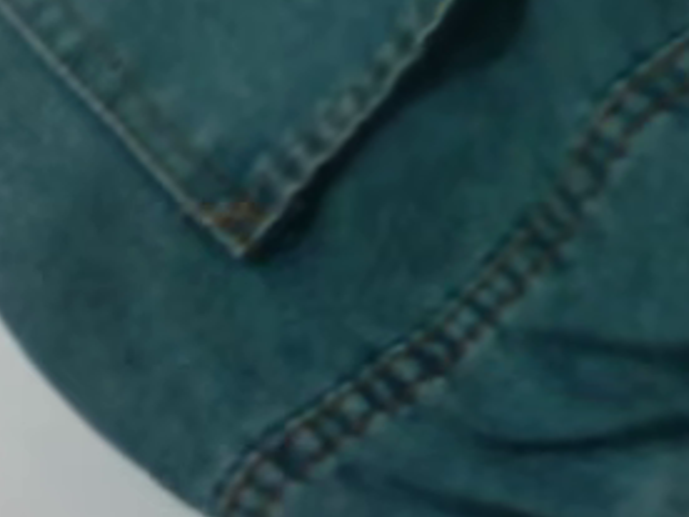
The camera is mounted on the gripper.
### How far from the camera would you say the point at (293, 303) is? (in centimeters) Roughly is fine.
29cm

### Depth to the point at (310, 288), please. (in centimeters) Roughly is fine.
29cm

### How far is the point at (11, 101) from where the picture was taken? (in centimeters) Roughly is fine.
31cm

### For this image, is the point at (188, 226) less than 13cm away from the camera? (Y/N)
N

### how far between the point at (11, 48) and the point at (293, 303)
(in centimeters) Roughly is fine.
8cm

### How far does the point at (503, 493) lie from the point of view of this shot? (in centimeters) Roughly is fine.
26cm

